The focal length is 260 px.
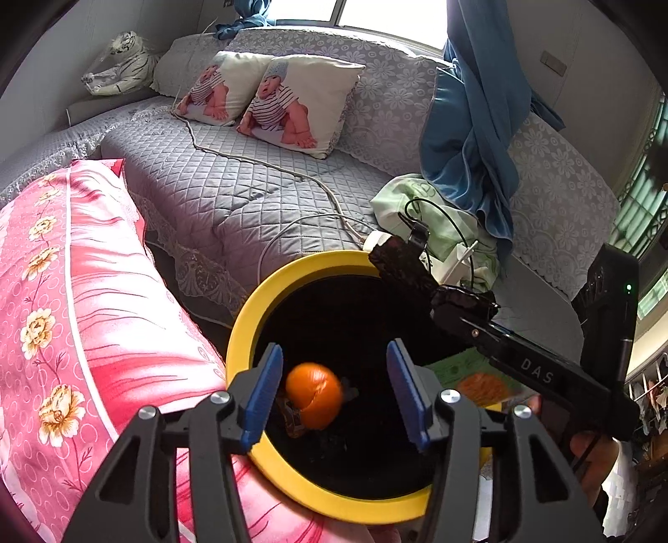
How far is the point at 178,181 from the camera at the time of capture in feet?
1.536

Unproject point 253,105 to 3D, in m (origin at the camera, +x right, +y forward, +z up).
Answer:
(-0.287, 0.716, 0.634)

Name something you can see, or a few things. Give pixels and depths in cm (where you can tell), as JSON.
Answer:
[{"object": "blue curtain", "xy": [471, 125], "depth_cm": 54.6}, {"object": "orange", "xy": [313, 395]}, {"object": "yellow-rimmed black bin", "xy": [250, 309], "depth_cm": 20.5}, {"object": "grey quilted sofa", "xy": [234, 196], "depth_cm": 47.9}, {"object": "pink floral cushion", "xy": [84, 334]}]

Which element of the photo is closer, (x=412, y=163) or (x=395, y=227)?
(x=395, y=227)

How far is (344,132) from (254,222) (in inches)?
23.07

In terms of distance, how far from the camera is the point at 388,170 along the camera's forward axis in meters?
0.803

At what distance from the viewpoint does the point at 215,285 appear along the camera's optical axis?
1.679ft

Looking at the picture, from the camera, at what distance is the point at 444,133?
0.588 meters

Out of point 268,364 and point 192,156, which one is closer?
point 268,364

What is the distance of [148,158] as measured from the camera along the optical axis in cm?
51.1

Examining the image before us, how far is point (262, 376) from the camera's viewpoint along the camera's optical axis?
9.5cm

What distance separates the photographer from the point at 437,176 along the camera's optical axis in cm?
59.8

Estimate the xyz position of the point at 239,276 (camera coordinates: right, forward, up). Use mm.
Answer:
(-181, 468, 14)

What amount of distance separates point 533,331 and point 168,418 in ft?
2.187

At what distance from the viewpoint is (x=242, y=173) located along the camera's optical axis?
0.544 meters

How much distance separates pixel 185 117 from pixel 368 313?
1.111m

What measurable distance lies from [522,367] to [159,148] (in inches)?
35.11

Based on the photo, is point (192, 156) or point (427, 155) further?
point (427, 155)
